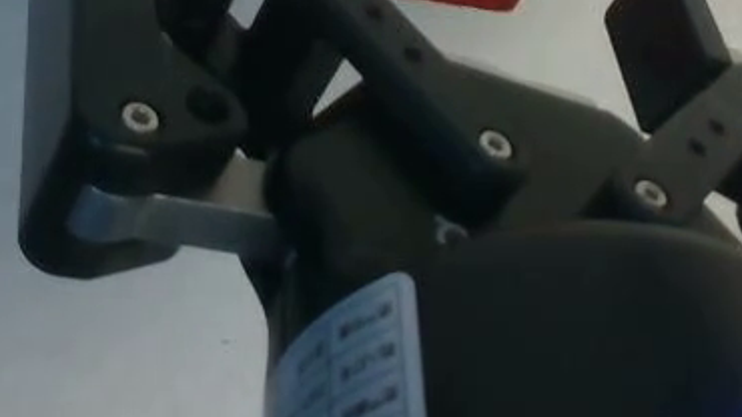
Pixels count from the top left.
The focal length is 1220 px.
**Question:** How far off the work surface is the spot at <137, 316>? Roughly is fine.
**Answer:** 0 mm

